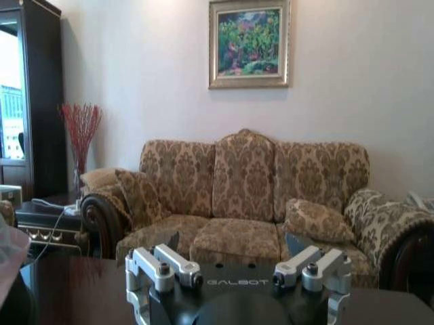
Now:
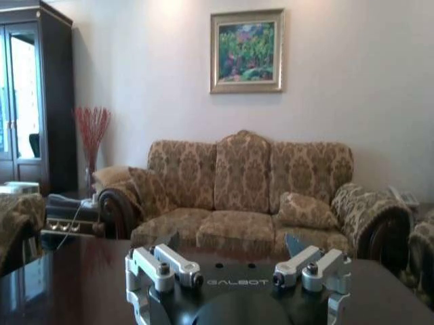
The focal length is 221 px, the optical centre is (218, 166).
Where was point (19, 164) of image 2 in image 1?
[2, 166]
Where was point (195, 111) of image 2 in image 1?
[192, 108]
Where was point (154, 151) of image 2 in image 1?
[147, 151]
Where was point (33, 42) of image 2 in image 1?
[16, 33]
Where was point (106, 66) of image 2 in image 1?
[97, 60]
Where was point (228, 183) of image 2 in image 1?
[227, 187]
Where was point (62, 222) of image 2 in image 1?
[42, 230]
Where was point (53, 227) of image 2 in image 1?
[33, 235]
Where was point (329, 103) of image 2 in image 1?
[340, 98]
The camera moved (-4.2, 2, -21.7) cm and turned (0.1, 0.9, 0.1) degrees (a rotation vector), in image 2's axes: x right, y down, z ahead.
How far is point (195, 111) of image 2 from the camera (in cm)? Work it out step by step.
Match in image 1: (192, 108)
Lens distortion: small, but non-square pixels can throw off triangulation
Depth ≈ 251.9 cm
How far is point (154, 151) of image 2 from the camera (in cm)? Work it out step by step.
Match in image 1: (147, 151)
Lens distortion: small
With the camera's turn undone = (147, 151) rotated by (-0.1, -0.9, -0.1) degrees = (143, 151)
Shift in x = 143 - 154 = -11 px
Pixels from centre = 143 - 218 = -75 px
Depth = (focal length * move right - pixels from centre * move ahead) / shift = (221 * (-4.2) - (-75) * (-21.7)) / (-11) = (-928.2 - 1627.5) / (-11) = -2555.7 / (-11) = 232.3 cm
